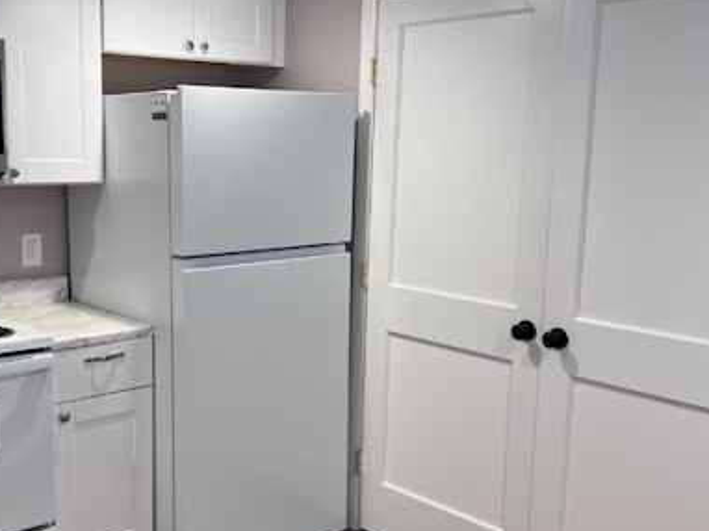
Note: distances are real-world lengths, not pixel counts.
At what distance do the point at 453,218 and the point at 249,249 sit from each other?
684 mm

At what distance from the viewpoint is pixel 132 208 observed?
2874 millimetres

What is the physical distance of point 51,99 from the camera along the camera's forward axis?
2.80 metres

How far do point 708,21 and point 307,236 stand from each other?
4.47 ft

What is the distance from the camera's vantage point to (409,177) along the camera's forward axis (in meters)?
3.09

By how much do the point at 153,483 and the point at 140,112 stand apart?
1.24 meters

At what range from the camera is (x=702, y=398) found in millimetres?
2436

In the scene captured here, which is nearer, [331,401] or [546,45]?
[546,45]

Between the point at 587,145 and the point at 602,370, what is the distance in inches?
25.6

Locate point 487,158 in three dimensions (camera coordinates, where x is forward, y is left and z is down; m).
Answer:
(2.87, -0.42, -0.34)

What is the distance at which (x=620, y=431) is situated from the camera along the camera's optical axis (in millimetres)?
2620

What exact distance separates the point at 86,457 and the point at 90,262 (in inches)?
28.4

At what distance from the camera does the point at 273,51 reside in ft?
11.2

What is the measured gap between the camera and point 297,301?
9.98 feet

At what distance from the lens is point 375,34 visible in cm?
313

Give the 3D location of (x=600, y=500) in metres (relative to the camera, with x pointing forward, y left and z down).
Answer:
(2.68, -0.72, 0.70)

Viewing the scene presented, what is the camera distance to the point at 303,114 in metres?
2.96

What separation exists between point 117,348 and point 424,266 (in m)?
1.07

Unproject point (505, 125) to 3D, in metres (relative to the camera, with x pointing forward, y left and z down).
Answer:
(2.81, -0.46, -0.43)

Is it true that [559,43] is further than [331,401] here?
No
